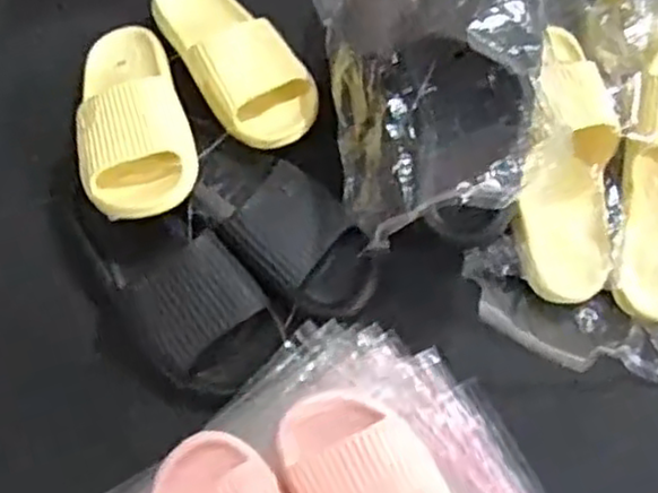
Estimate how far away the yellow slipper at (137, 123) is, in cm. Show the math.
Edges: (105, 33), (152, 217)
Actual size parallel to the image plane ≈ 18.5 cm
Size in pixels = √((152 - 105)² + (217 - 33)²) = 190 px
Focal length ≈ 780 px
Depth = focal length × actual size / size in pixels = 780 × 18.5 / 190 = 75.9 cm
